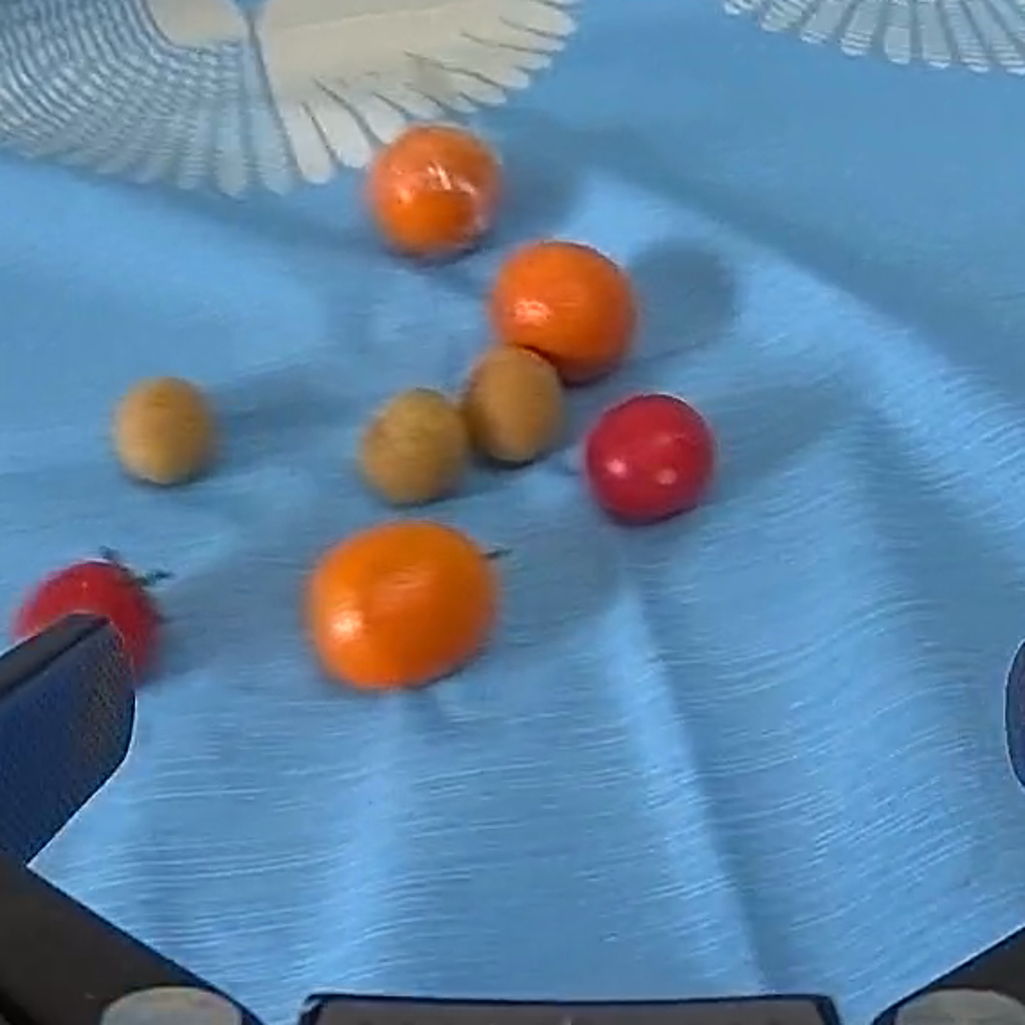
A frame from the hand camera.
[request] teleop here, will the orange fruit at (400,600) fit between the pads at 20 mm open? Format: JSON
[reply] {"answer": false}
[request] What is the distance between the camera and the yellow-green fruit at (159,420)? I need it in mm. Format: JSON
[reply] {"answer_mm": 319}
